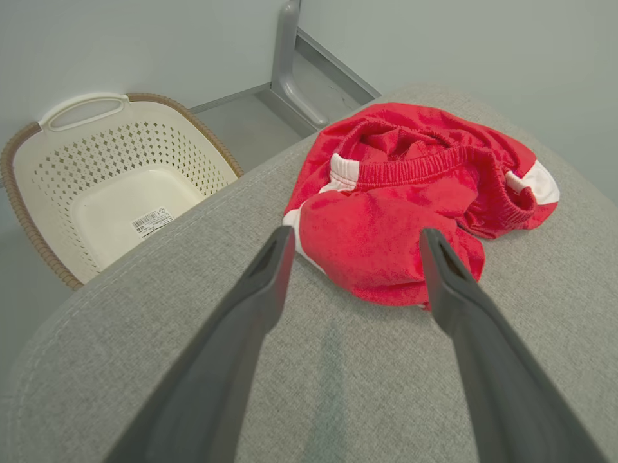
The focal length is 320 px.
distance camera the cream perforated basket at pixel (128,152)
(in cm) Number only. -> 57.9
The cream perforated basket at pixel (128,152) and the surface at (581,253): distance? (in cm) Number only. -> 66.4
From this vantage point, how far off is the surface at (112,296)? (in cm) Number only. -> 18.8
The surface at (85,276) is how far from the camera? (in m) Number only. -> 0.418
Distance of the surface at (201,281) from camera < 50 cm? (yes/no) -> yes
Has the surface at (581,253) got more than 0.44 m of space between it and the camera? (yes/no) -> no
